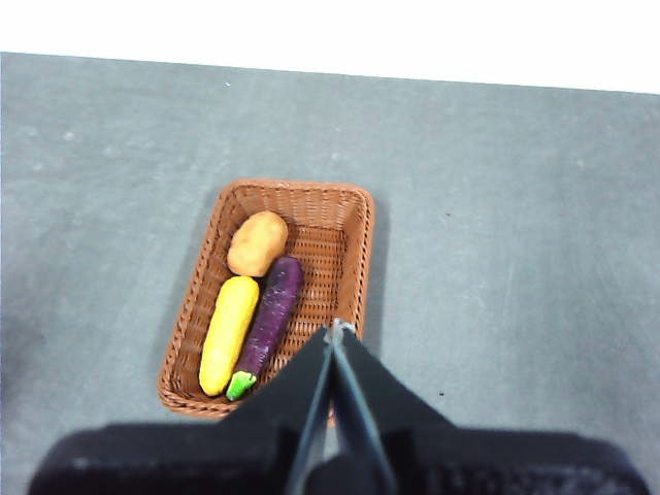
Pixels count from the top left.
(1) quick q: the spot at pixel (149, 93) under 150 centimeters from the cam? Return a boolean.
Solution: True
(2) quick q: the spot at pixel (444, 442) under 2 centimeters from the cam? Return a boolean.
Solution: False
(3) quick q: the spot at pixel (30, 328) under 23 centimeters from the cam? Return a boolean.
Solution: False
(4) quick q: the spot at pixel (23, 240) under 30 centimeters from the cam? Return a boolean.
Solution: False
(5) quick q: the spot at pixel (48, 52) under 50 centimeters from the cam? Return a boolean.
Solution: False
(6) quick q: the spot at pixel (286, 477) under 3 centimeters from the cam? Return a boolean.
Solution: False
